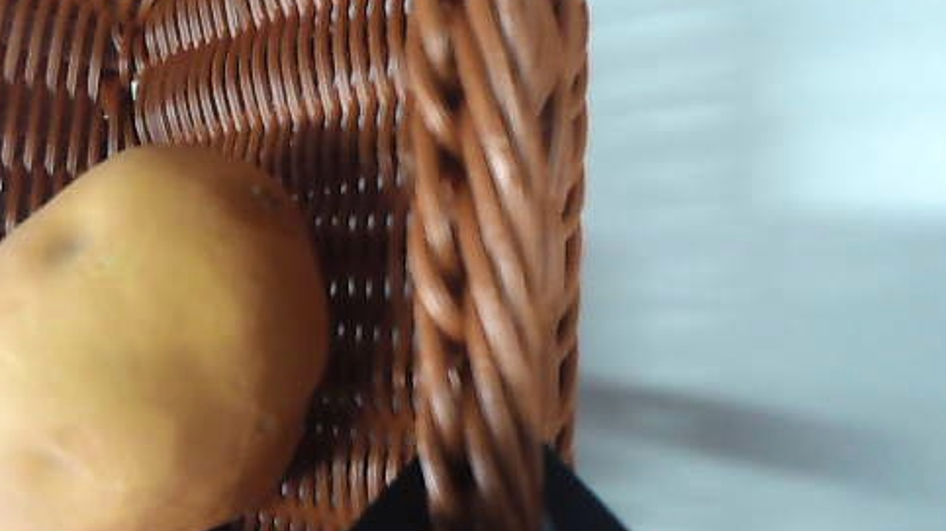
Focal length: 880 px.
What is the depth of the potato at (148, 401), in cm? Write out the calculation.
True size ≈ 7.3 cm
Opposite edges: (47, 205), (213, 527)
Size in pixels = √((213 − 47)² + (527 − 205)²) = 362 px
Distance from the camera = focal length × true size ÷ size in pixels = 880 × 7.3 ÷ 362 = 17.7 cm
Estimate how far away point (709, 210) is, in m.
0.199
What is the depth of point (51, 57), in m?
0.247
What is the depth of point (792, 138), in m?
0.192
